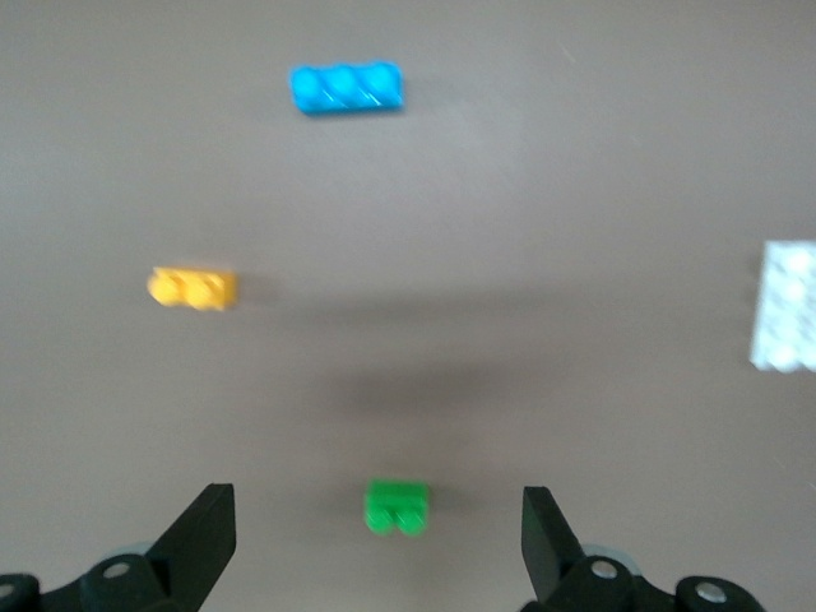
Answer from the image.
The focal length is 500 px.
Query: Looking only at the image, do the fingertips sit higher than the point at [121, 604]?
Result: Yes
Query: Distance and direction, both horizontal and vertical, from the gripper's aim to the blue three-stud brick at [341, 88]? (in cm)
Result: Left: 5.1 centimetres and up: 22.9 centimetres
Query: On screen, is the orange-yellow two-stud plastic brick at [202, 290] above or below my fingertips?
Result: Above
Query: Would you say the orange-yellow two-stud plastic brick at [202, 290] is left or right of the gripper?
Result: Left
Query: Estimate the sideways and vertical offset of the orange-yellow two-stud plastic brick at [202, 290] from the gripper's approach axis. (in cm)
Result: Left: 18.4 centimetres and up: 5.6 centimetres
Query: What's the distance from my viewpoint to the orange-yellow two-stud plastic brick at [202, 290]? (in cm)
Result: 45.6 centimetres
